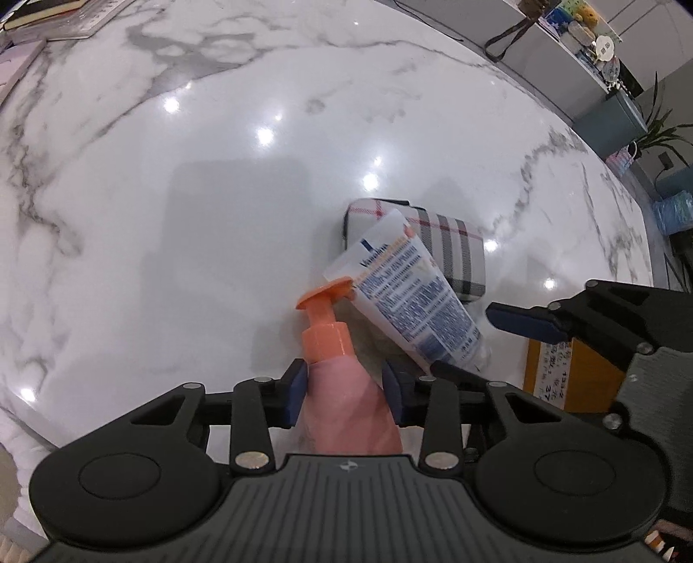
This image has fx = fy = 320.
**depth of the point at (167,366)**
6.3 inches

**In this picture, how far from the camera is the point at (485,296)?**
9.6 inches

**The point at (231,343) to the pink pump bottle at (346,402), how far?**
3.0 inches

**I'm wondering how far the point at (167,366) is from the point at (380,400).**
4.7 inches

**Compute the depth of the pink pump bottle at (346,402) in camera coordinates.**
5.7 inches

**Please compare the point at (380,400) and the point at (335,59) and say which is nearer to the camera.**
the point at (380,400)

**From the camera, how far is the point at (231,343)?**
7.0 inches

